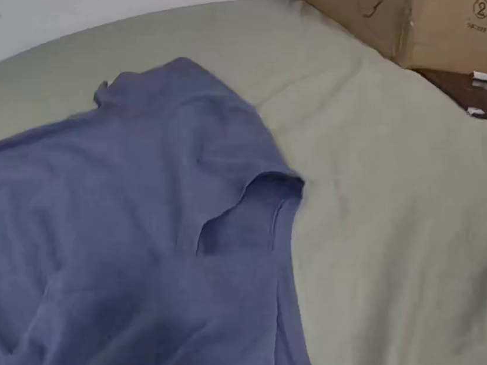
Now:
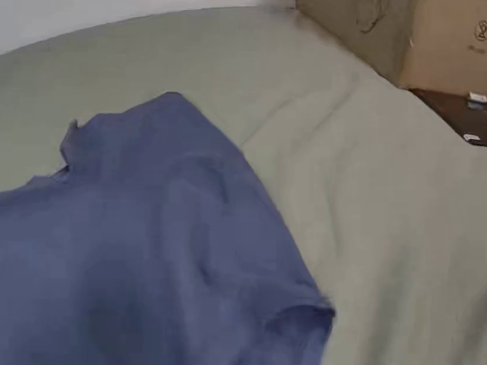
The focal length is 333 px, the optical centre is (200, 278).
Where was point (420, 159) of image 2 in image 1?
[425, 132]
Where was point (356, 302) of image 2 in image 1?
[362, 262]
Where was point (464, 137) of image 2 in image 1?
[468, 111]
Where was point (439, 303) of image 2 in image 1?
[446, 264]
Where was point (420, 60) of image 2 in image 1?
[421, 39]
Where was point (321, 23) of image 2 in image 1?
[326, 11]
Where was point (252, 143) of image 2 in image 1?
[258, 121]
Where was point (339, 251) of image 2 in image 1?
[344, 215]
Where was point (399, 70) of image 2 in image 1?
[402, 51]
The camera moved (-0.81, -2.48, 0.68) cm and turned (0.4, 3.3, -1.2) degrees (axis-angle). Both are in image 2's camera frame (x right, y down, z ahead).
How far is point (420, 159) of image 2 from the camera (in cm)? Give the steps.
Match in image 1: (425, 132)
Lens distortion: too large to triangulate
Depth ≈ 31.5 cm
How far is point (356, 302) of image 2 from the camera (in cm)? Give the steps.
Match in image 1: (362, 262)
Lens distortion: too large to triangulate
Depth ≈ 22.5 cm
